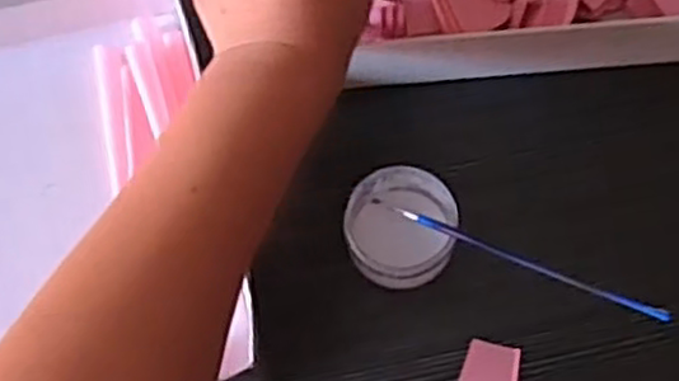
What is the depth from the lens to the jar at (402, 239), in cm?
38.8
